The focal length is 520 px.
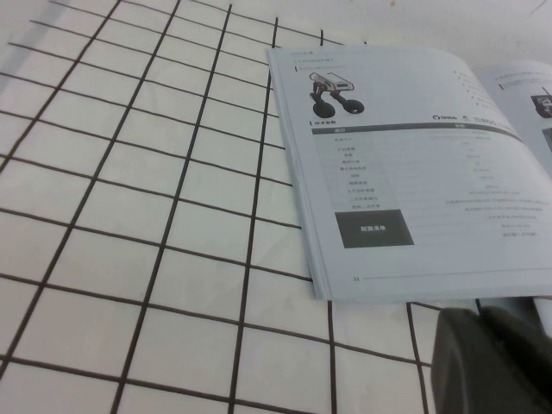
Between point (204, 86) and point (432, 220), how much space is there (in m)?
0.204

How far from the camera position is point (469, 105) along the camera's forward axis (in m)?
0.438

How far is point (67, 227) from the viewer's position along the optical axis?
0.920ft

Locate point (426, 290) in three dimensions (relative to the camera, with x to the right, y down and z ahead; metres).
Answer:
(0.088, 0.043, 0.299)

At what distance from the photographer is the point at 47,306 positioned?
0.804ft

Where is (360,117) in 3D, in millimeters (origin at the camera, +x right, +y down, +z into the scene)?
(70, -77, 414)

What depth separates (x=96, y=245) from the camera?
27.7cm

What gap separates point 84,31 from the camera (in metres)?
0.423

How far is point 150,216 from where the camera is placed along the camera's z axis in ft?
0.988

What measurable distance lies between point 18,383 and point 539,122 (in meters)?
0.448

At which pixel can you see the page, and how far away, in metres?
[405, 164], 0.375 metres

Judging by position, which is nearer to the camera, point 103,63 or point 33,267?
point 33,267

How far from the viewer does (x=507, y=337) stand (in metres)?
0.097

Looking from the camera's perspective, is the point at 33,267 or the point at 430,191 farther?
the point at 430,191

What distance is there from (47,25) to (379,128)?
0.274m

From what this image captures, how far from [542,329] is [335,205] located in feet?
0.459

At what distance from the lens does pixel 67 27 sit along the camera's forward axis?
0.422 meters
